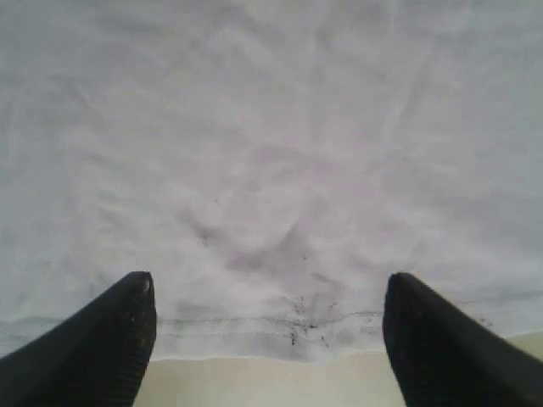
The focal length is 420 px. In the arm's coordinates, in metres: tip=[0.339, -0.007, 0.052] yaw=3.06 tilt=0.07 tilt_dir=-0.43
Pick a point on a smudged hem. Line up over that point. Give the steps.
Smudged hem: at (280, 326)
Going straight down, the gripper lands at: (277, 207)
Error right in the image ~ 0.003 m
Error up in the image ~ -0.059 m
Image right, in the arm's axes = (cos(yaw), sin(yaw)) = (cos(3.06), sin(3.06)) = (-0.997, 0.082)
Image up, in the arm's axes = (-sin(yaw), cos(yaw)) = (-0.082, -0.997)
Move = error right * image right + error up * image up = 0.003 * (-0.997, 0.082) + (-0.059) * (-0.082, -0.997) = (0.002, 0.059) m
Goal = tip + move = (0.339, -0.007) + (0.002, 0.059) = (0.341, 0.052) m
Distance to move = sqrt(0.002**2 + 0.059**2) = 0.059 m
Lined up before moving (within 0.02 m)? 0.059 >= 0.02, so no
